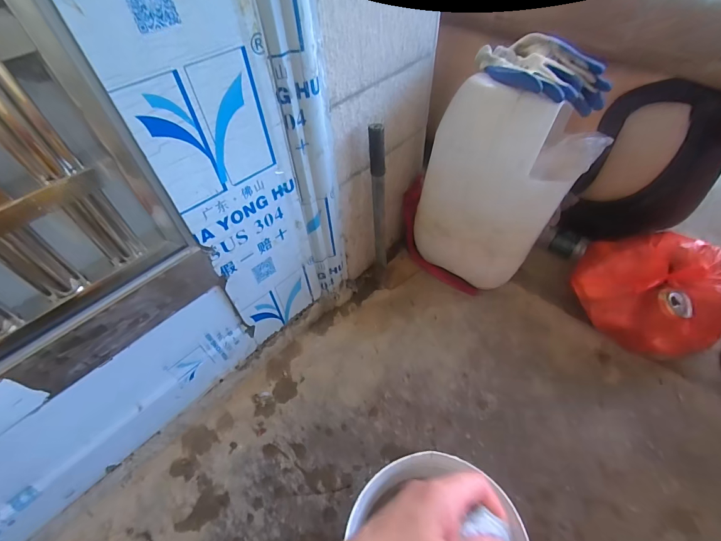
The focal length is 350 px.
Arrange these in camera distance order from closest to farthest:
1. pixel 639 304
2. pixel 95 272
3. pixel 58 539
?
pixel 95 272, pixel 58 539, pixel 639 304

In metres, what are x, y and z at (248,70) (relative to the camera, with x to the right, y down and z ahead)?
(-0.131, -0.234, 0.411)

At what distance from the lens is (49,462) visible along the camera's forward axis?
0.51 metres

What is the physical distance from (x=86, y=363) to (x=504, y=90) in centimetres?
74.2

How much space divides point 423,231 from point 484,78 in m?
0.32

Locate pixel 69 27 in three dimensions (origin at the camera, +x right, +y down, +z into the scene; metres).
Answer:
(-0.237, -0.199, 0.287)

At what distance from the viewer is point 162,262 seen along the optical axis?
18.47 inches

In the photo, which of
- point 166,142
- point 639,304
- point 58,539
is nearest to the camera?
point 166,142

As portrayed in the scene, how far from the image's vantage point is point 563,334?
79.3 centimetres

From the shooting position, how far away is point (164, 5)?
323mm

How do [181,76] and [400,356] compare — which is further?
[400,356]

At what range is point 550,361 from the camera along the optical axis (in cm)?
74.6

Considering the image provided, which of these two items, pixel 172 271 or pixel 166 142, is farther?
pixel 172 271

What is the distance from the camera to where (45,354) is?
41.0cm

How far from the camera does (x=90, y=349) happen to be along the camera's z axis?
44.9 cm

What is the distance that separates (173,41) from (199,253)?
10.13 inches

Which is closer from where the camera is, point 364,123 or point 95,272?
point 95,272

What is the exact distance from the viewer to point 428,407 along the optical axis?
693mm

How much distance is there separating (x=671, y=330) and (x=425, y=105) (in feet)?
2.18

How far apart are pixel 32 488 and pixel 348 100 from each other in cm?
74.1

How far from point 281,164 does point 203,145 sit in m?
0.12

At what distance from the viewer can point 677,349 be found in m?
0.71

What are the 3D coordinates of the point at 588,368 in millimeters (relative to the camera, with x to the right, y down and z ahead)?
(478, 205, 737)
